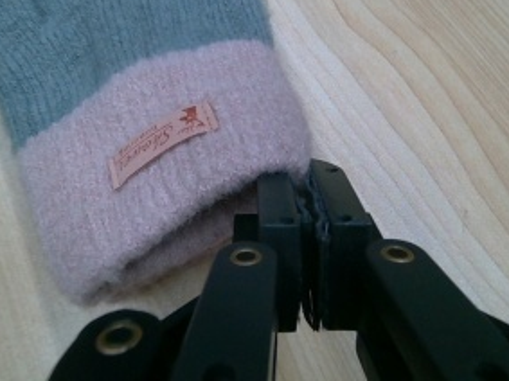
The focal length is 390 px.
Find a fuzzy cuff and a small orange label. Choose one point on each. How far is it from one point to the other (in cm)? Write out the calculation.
Fuzzy cuff: at (153, 184), depth ≈ 9.5 cm
Small orange label: at (162, 142), depth ≈ 9.7 cm
Difference in the image plane ≈ 1.0 cm
Depth difference = 9.7 - 9.5 = 0.2 cm
Total distance = √(difference in the image plane² + depth difference²) = √(1.0² + 0.2²) = 1.0 cm
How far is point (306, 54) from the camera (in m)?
0.169
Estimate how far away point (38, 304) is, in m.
0.127
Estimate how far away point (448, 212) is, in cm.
15.2
